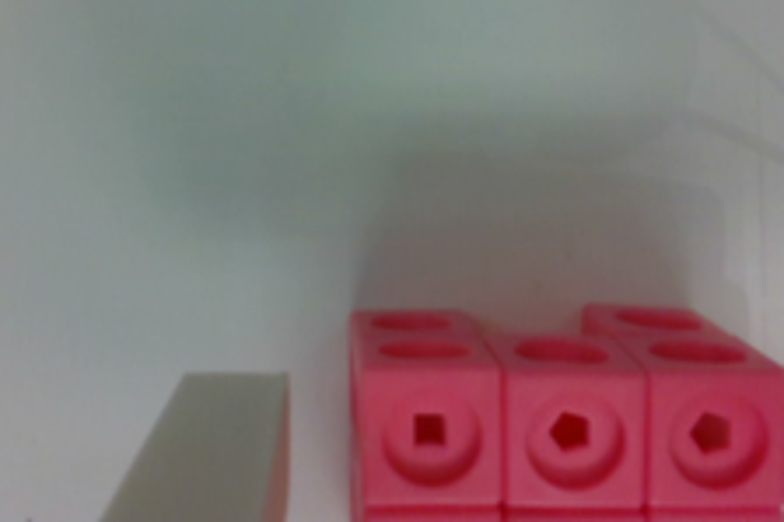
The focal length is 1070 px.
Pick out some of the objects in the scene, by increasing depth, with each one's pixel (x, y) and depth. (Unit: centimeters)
- red plastic cube: [428, 404]; 14.7 cm
- red plastic cube: [575, 408]; 14.8 cm
- red plastic cube: [596, 320]; 17.5 cm
- red plastic cube: [411, 320]; 17.8 cm

